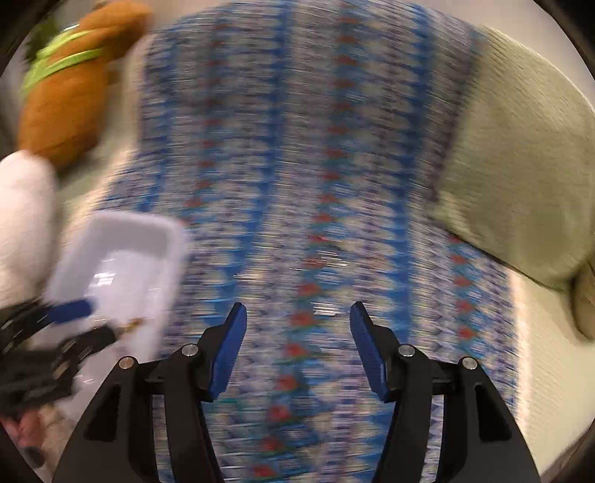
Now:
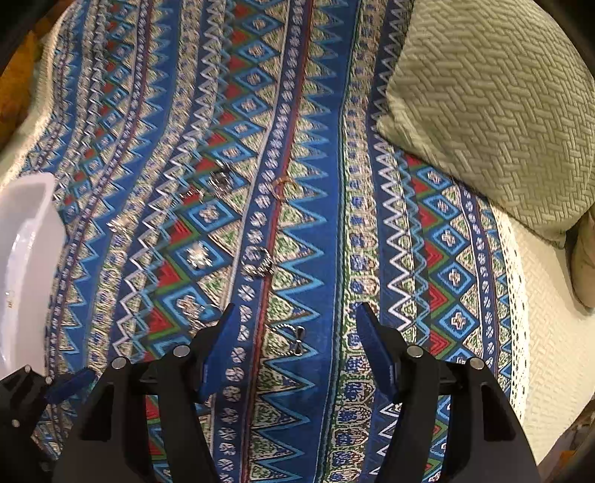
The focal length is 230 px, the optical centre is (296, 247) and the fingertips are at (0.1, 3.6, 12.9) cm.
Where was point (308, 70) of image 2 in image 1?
[383, 164]
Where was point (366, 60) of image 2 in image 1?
[425, 158]
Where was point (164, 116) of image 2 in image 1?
[269, 186]
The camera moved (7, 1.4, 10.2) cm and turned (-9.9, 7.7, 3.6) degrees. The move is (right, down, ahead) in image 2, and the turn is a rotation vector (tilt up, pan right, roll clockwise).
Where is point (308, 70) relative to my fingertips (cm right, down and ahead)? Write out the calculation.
Match in image 1: (383, 164)
Lens distortion: too large to triangulate
Depth ≈ 19.9 cm
Right of the camera ≈ 1.4 cm
Down from the camera ≈ -19.7 cm
From the fingertips = (right, down, depth) - fingertips = (1.4, -19.7, 19.9) - (0.1, 3.6, 12.9) = (1.3, -23.3, 7.0) cm
Would the fingertips close on that exact spot? no
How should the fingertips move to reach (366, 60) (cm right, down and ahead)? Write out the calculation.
Match in image 1: (425, 158)
Lens distortion: too large to triangulate
Depth ≈ 18.3 cm
Right of the camera ≈ 7.8 cm
Down from the camera ≈ -20.9 cm
From the fingertips = (right, down, depth) - fingertips = (7.8, -20.9, 18.3) - (0.1, 3.6, 12.9) = (7.7, -24.5, 5.4) cm
Would the fingertips close on that exact spot? no
